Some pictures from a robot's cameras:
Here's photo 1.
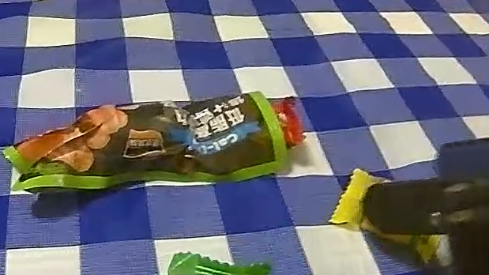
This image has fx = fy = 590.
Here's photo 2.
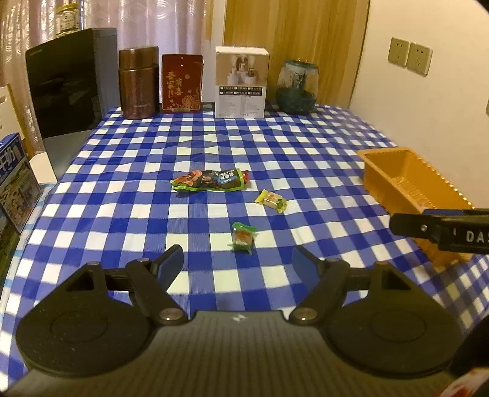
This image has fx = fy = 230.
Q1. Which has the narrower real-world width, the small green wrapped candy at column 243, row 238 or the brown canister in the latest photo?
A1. small green wrapped candy

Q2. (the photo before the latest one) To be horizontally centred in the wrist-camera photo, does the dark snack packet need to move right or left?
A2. right

